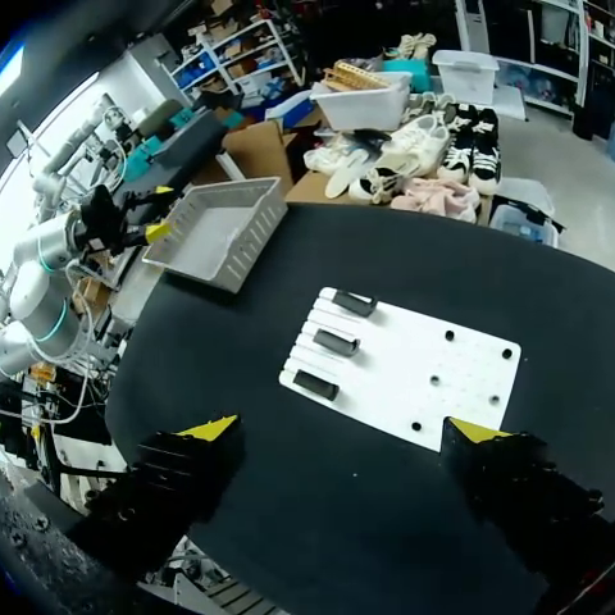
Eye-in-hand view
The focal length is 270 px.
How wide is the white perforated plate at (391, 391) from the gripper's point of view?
Roughly 15.7cm
